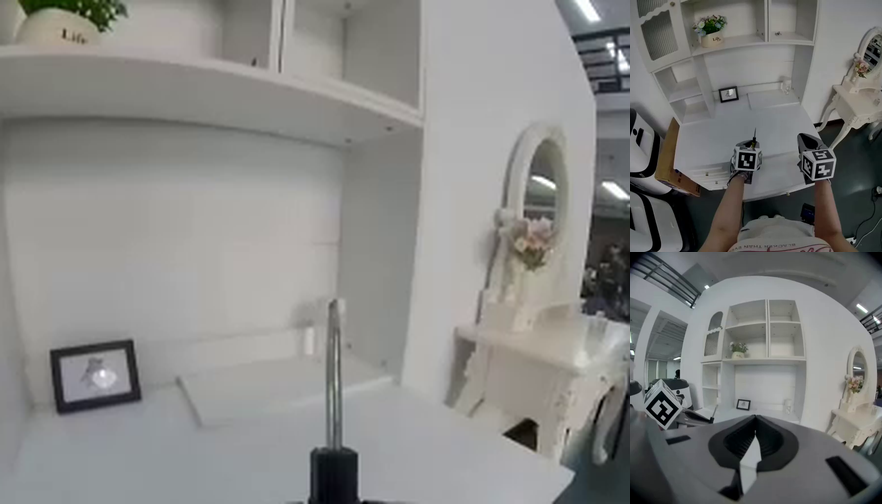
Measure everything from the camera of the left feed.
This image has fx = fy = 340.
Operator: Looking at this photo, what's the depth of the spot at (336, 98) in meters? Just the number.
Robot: 0.53
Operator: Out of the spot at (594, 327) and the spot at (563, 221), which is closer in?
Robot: spot at (594, 327)
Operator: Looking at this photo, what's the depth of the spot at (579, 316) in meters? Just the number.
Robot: 1.42
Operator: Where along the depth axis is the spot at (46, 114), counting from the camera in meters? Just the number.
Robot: 0.50
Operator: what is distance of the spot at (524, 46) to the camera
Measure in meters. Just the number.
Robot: 1.27
